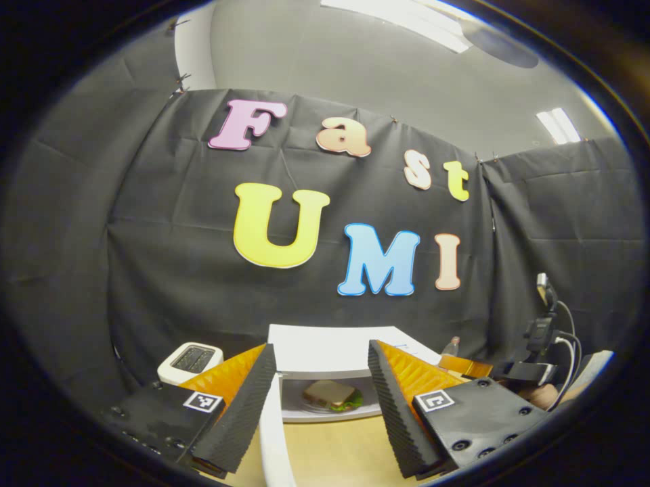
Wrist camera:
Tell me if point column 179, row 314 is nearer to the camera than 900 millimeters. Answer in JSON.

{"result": true}

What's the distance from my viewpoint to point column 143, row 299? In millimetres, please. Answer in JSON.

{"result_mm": 556}

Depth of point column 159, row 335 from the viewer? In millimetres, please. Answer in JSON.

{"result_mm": 564}

